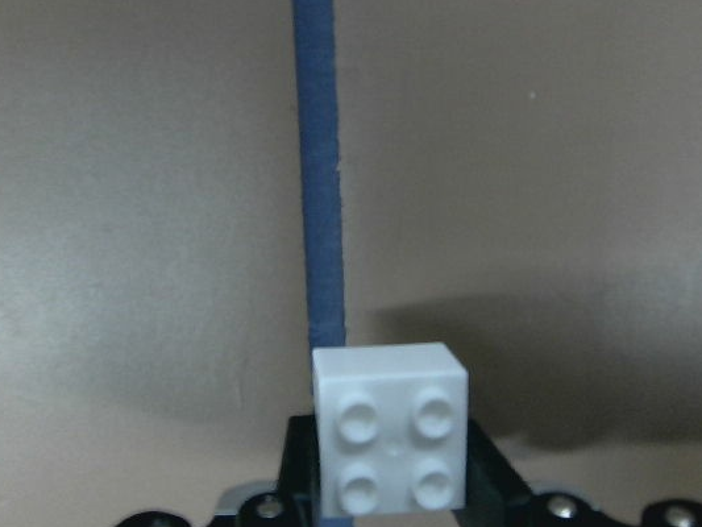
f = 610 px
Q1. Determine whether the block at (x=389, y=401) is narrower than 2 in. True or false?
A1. True

